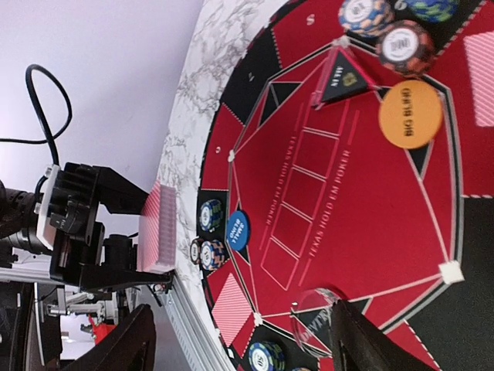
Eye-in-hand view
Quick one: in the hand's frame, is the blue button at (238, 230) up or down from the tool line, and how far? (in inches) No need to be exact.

4 in down

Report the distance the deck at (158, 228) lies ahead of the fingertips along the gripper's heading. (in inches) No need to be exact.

3 in

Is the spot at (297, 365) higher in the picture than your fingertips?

no

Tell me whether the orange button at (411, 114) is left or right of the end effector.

right

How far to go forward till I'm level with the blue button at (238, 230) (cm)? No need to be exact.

20 cm

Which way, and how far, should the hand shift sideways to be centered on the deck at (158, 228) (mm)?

58 mm to the left

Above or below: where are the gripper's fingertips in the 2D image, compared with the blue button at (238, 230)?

below

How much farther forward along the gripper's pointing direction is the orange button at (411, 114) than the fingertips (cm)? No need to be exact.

9 cm

